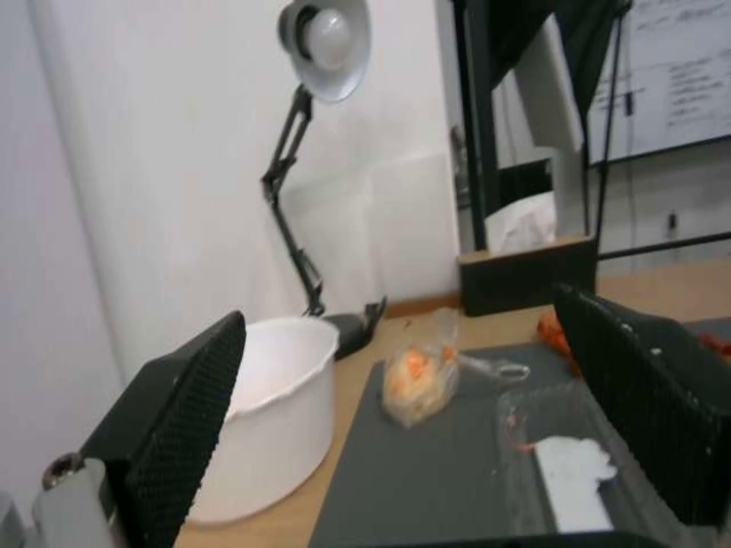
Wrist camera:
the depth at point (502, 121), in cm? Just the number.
266.7
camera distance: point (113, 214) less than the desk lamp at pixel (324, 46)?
No
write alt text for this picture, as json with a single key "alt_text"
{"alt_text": "View between two black gripper fingers of a table with a white tub, a desk lamp, a dark mat, a clear plastic bag with orange and pale contents, and a clear plastic tray."}
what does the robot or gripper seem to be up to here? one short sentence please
It seems to be handling or sorting items on a table, maybe bagged food and a plastic tray, though the exact goal isn't clear.
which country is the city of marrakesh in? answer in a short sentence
Marrakesh is in Morocco.
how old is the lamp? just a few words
can't tell from the photo
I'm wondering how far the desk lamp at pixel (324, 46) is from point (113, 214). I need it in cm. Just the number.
72.6
